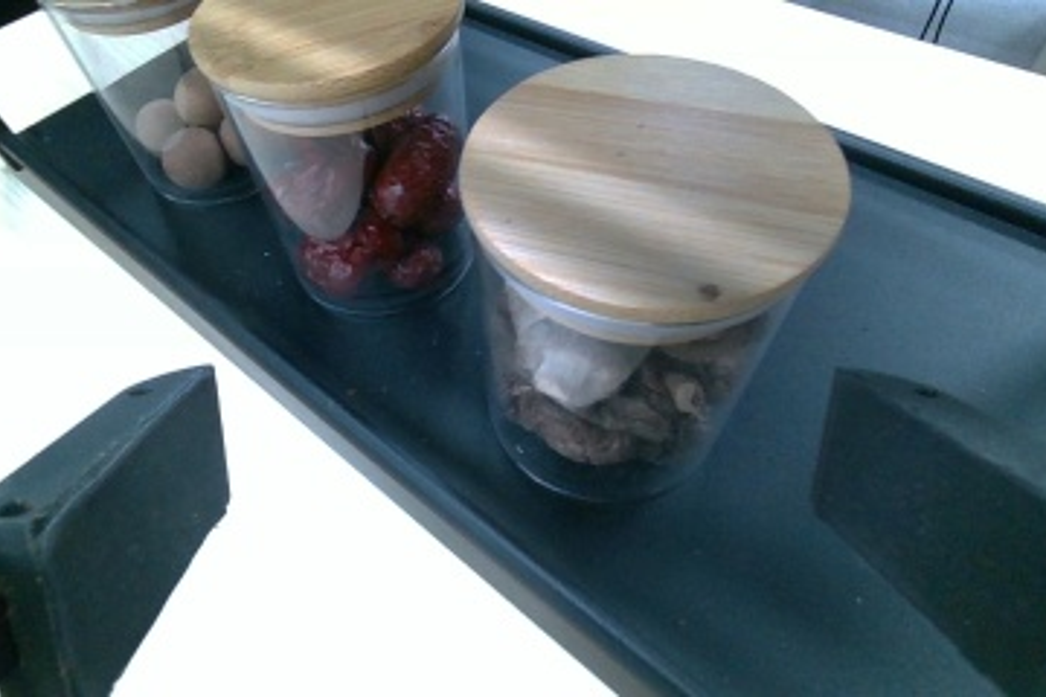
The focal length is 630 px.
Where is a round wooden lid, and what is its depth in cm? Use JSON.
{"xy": [655, 181], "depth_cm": 10.4}
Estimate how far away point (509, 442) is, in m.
0.160
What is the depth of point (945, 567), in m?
0.073
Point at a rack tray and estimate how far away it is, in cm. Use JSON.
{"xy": [704, 593], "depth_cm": 14.4}
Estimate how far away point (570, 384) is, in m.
0.116
